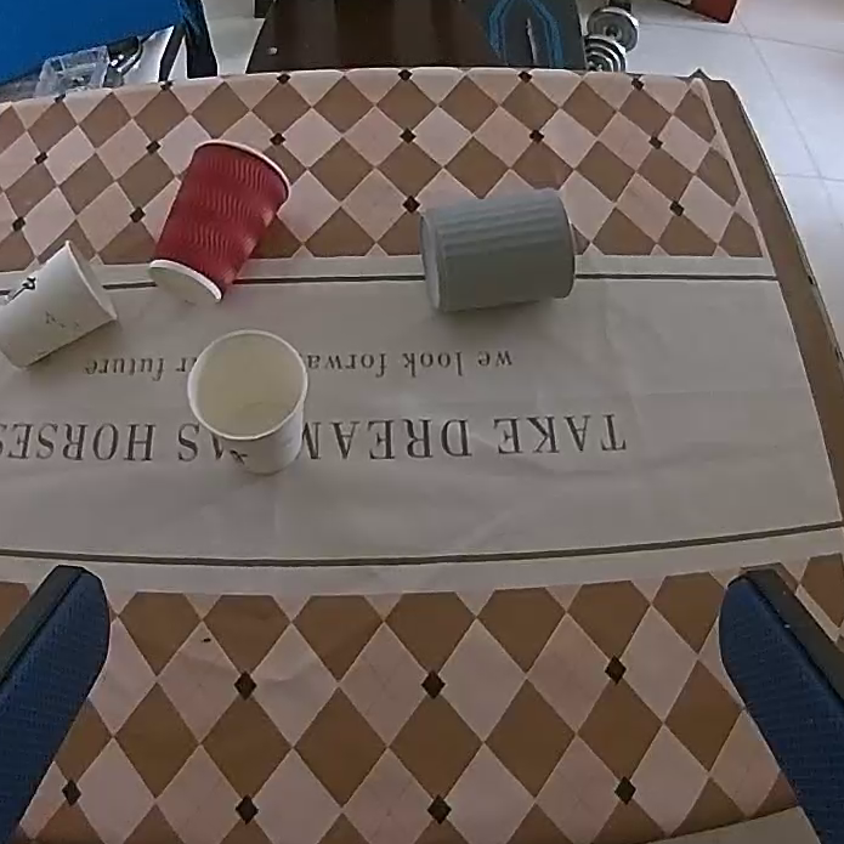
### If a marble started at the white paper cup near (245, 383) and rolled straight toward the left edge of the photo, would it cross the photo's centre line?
no

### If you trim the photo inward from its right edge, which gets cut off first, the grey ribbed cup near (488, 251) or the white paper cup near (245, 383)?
the grey ribbed cup

